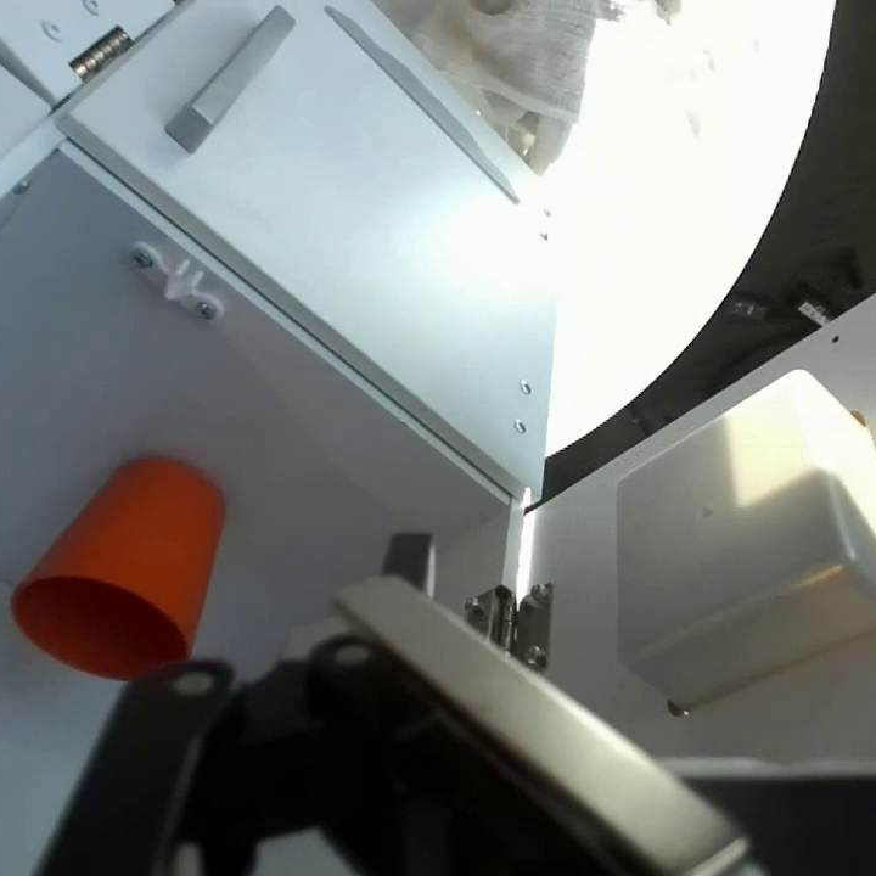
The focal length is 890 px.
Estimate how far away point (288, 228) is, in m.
0.387
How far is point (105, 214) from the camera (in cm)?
33.9
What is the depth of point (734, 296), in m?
1.640
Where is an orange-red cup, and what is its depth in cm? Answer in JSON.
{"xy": [129, 572], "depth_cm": 37.1}
